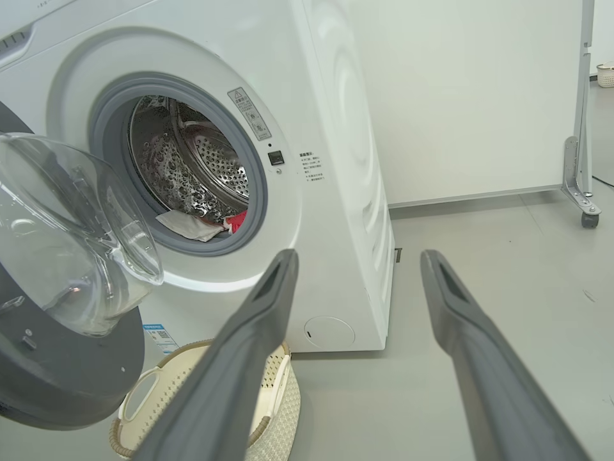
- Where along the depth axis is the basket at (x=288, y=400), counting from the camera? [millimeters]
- 504 millimeters
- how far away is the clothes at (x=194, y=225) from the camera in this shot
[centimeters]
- 66.9 centimeters
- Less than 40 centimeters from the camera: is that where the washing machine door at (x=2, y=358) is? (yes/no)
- Yes
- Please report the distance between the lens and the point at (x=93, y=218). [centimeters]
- 39.8 centimeters
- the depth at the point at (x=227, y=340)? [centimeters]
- 7.6 centimeters
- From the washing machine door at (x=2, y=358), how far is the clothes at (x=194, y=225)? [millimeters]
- 433 millimeters
